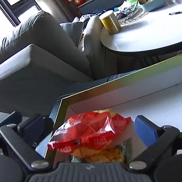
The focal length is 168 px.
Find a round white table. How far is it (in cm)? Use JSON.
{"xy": [177, 26], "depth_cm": 60.0}
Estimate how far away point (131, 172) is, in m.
0.053
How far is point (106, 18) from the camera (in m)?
0.822
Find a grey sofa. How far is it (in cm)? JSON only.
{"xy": [33, 53], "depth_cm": 47.6}
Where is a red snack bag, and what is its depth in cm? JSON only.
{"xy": [85, 127], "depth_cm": 24.1}
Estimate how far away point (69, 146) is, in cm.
24.0
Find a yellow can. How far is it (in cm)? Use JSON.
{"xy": [110, 22], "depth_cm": 83.0}
